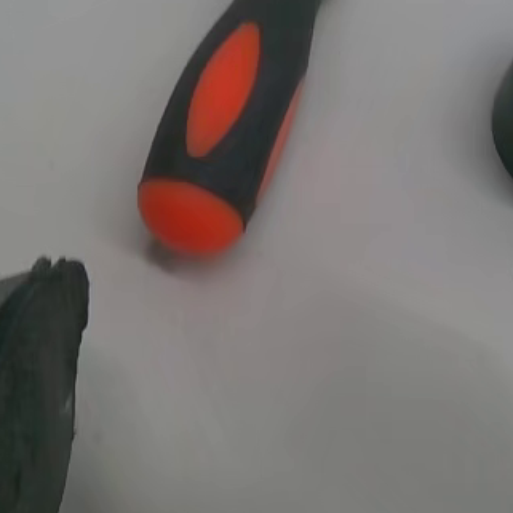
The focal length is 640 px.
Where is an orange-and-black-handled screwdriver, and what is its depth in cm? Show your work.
Location: (238, 88)
Endpoints: (212, 30), (305, 67)
Size in the image = sqrt((305 - 212)^2 + (67 - 30)^2) = 100 px
Physical size ≈ 2.2 cm
Distance from the camera = focal length * physical size / size in the image = 640 * 2.2 / 100 = 14.1 cm
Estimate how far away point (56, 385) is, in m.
0.084
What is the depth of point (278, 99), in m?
0.136
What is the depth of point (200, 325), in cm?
12.9
